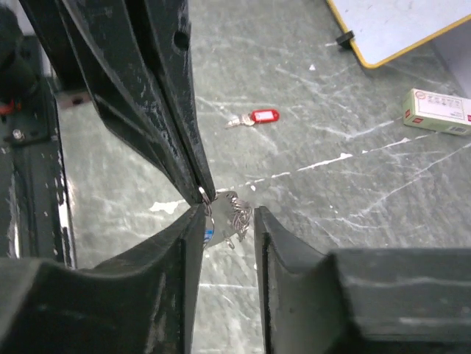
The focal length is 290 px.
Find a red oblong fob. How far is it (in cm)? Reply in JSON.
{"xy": [260, 116], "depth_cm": 47.4}
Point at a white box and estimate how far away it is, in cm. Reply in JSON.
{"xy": [432, 110], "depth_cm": 48.0}
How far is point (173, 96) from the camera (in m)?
0.133
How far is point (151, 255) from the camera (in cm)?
8.2
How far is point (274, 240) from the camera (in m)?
0.094
